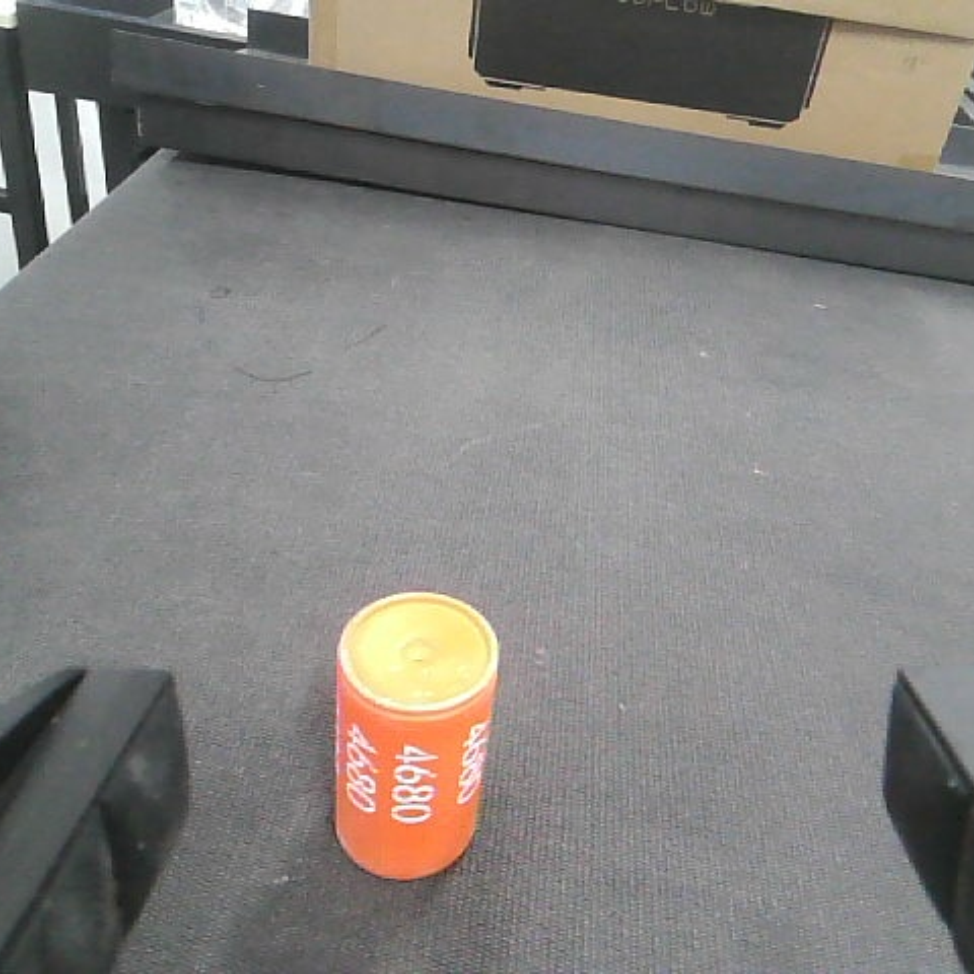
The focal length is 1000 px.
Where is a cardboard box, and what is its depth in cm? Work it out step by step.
Position in the image: (857, 80)
Opposite edges: (414, 84), (964, 84)
Span in pixels = 964 - 414 = 550 px
Real span ≈ 39.7 cm
Distance from the camera = focal length × real span / span in pixels = 1000 × 39.7 / 550 = 72.2 cm
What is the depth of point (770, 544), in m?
0.476
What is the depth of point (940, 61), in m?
0.714
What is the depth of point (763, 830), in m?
0.345
